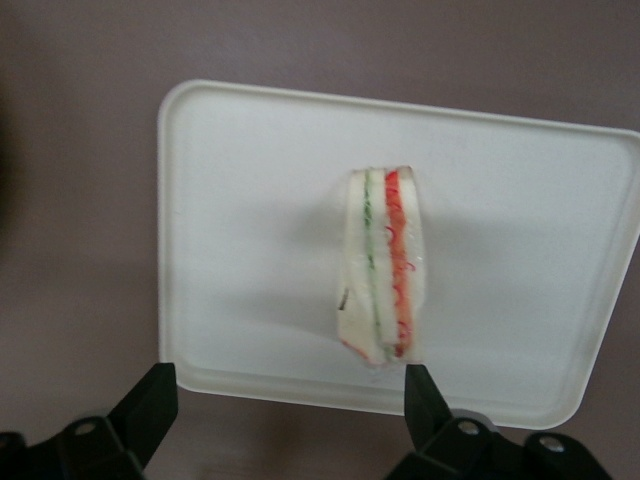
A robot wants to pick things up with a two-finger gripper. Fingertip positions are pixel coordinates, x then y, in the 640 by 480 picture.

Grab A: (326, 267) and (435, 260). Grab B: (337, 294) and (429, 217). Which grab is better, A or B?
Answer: A

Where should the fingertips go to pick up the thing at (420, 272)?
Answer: [[326, 258], [437, 268]]

